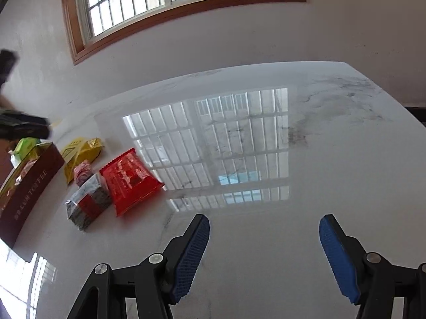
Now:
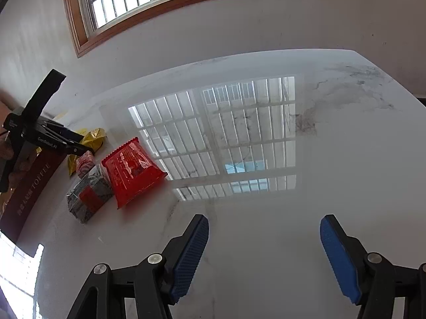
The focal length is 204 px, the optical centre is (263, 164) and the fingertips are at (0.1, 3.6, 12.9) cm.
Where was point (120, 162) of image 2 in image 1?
[118, 172]
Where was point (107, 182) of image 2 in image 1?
[106, 191]
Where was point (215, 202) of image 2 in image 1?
[209, 212]
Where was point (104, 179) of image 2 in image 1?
[102, 188]
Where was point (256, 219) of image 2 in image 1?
[250, 228]
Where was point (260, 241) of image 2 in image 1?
[254, 248]
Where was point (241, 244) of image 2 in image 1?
[236, 251]
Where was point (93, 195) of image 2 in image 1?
[91, 203]
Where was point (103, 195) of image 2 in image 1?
[101, 203]
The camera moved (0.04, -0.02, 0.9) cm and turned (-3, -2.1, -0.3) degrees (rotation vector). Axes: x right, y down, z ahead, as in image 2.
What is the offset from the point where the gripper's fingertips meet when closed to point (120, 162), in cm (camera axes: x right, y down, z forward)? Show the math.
Match in image 1: (118, 172)
Lens distortion: too large to triangulate
Depth by eye: about 19.6 cm
Right of the camera: about -16.6 cm
Down from the camera: about -0.3 cm
Offset = (right, down, depth) - fingertips = (-16.6, -0.3, 19.6) - (0.1, 3.6, 12.9) = (-16.7, -3.9, 6.7) cm
Would the fingertips close on that exact spot? no
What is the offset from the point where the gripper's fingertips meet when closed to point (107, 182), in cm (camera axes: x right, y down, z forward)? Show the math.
Match in image 1: (106, 191)
Lens distortion: too large to triangulate
Depth by eye: about 16.9 cm
Right of the camera: about -16.4 cm
Down from the camera: about 1.9 cm
Offset = (right, down, depth) - fingertips = (-16.4, 1.9, 16.9) - (0.1, 3.6, 12.9) = (-16.5, -1.7, 4.0) cm
Would the fingertips close on that exact spot? no
